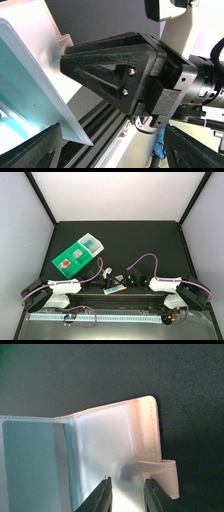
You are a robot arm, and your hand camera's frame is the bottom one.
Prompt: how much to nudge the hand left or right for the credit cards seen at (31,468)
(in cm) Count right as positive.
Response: -6.2

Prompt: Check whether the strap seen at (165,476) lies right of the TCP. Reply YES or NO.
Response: YES.

